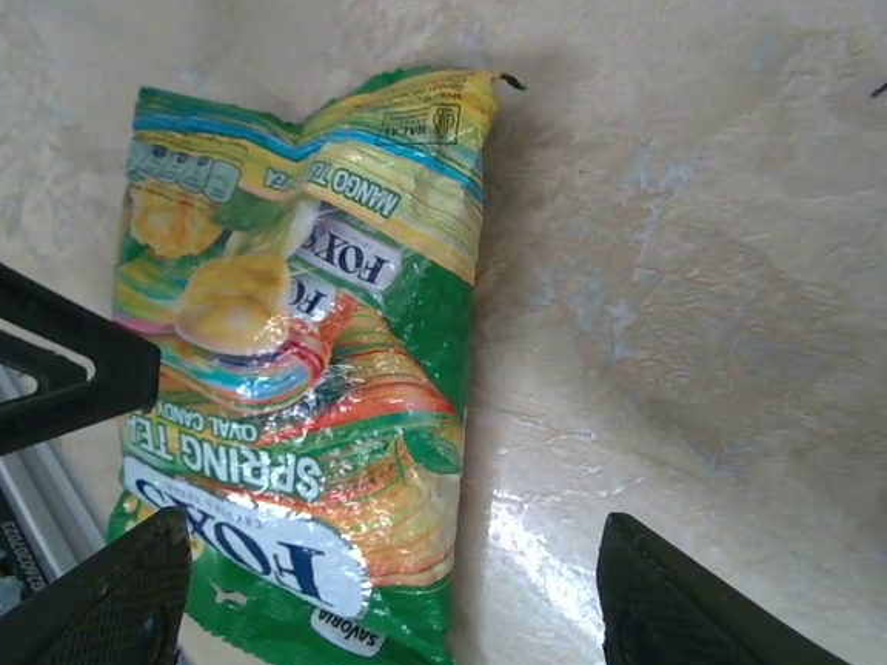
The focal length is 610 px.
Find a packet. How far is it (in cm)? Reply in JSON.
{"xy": [296, 257], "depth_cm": 14.6}
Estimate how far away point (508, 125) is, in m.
0.16
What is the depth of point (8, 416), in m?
0.13
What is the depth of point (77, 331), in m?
0.14
